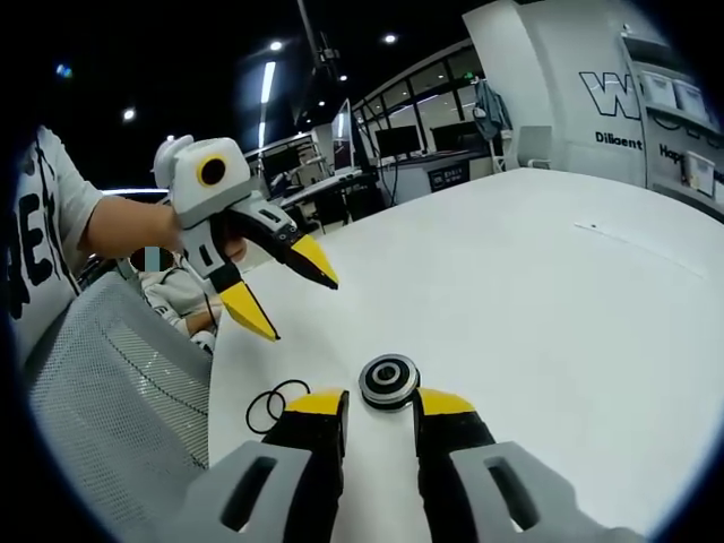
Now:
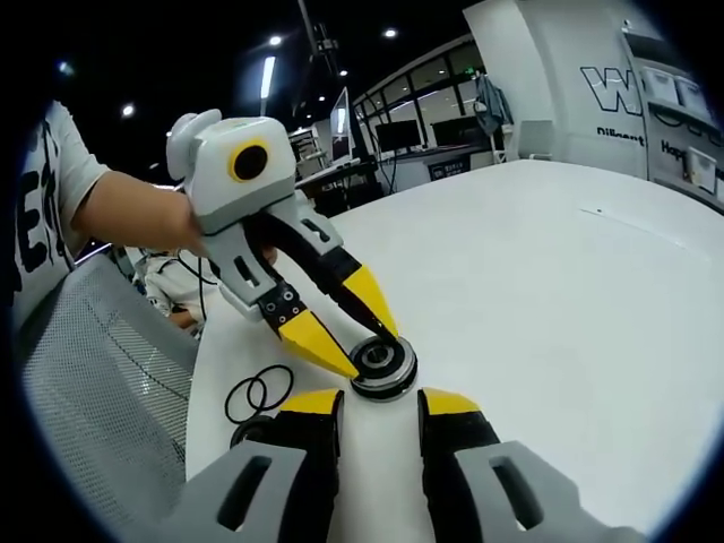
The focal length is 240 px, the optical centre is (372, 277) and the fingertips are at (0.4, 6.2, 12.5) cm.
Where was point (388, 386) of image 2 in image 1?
[395, 400]
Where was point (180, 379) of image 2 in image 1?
[197, 394]
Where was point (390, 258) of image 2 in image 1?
[391, 268]
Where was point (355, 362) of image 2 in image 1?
[367, 379]
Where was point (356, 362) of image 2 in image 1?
[368, 379]
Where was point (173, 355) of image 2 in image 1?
[189, 369]
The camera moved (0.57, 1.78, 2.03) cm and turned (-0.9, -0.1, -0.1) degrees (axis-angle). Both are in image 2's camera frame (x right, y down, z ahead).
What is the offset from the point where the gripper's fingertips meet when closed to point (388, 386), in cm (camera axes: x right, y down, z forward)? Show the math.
Same point in image 1: (395, 400)
Lens distortion: small
Corrected for the turn = (395, 400) rotated by (0.9, 0.1, 0.1) degrees = (395, 395)
Parallax in y = 395 − 386 = 9 px, too small to triangulate
Depth ≈ 12.0 cm
Right of the camera ≈ 0.8 cm
Down from the camera ≈ 5.9 cm
Offset = (right, down, depth) − fingertips = (0.8, 5.9, 12.0) − (0.4, 6.2, 12.5) = (0.4, -0.3, -0.5) cm
If I closed now, would that point be between the fingertips? yes
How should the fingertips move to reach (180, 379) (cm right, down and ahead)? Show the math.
Same point in image 1: (197, 394)
Lens distortion: too large to triangulate
Depth ≈ 18.2 cm
Right of the camera ≈ -21.1 cm
Down from the camera ≈ 11.2 cm
Offset = (right, down, depth) − fingertips = (-21.1, 11.2, 18.2) − (0.4, 6.2, 12.5) = (-21.5, 5.0, 5.7) cm
If I closed now, would that point be between the fingertips? no
